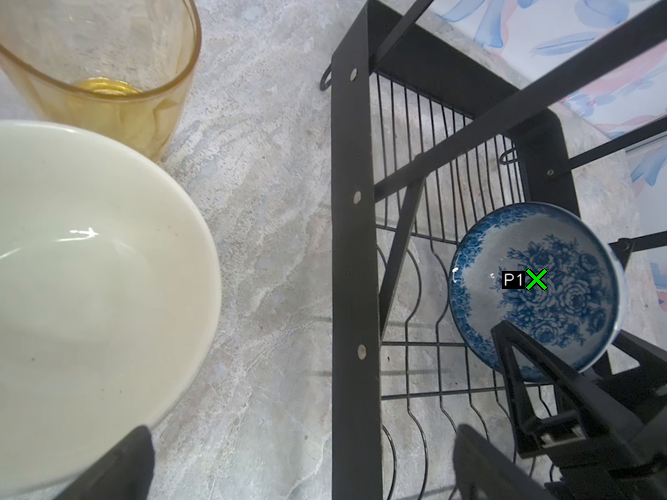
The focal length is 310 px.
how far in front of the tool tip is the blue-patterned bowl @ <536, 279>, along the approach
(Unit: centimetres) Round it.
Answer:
Depth-wise, along the approach, the blue-patterned bowl @ <536, 279> lies in front of the fingers by 14 centimetres.
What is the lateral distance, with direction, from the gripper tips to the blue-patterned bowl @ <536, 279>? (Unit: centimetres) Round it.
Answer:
The left/right displacement of the blue-patterned bowl @ <536, 279> relative to the tool tip is 18 centimetres right.
